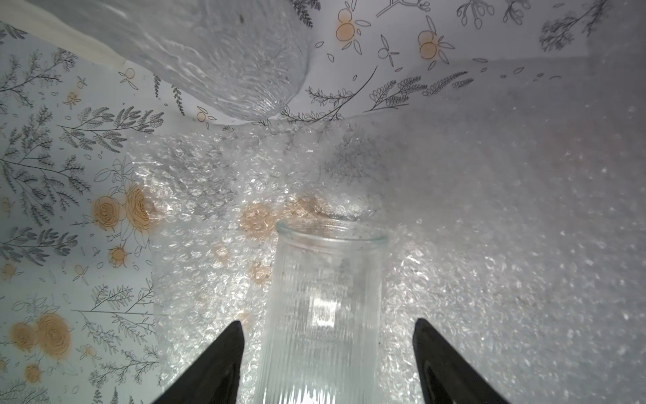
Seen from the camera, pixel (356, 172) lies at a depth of 6.5 in.
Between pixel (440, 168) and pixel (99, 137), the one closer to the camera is pixel (440, 168).
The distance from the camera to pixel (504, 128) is 5.7 in.
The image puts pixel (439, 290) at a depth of 6.3 in.
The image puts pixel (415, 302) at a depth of 6.5 in.
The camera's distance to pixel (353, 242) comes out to 6.7 in.
